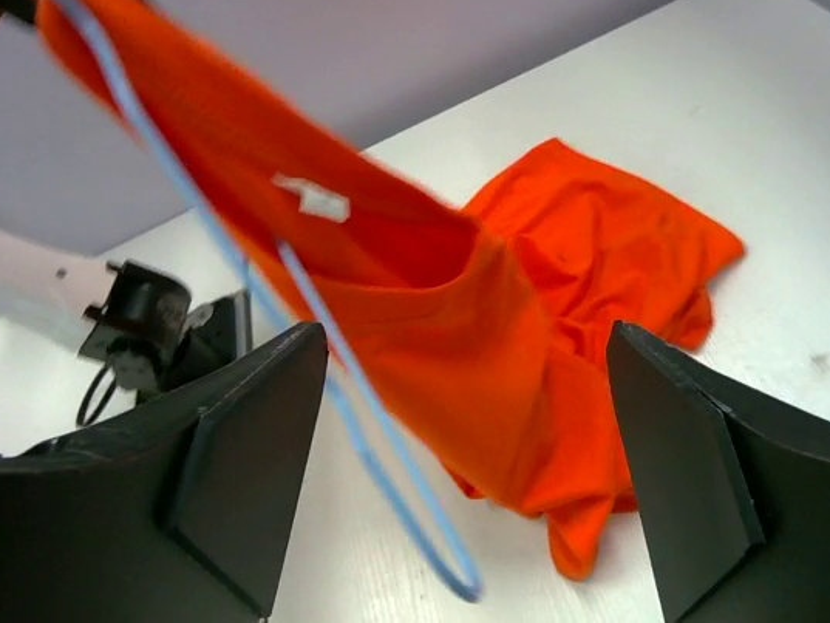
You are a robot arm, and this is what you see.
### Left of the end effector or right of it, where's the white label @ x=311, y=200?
left

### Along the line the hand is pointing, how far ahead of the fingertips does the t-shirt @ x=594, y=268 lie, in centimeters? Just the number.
25.0

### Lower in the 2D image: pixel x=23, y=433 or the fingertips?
pixel x=23, y=433

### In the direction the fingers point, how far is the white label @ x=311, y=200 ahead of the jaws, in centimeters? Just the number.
9.9

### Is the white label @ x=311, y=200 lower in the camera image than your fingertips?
no

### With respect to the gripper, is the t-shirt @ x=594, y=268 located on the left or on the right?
right

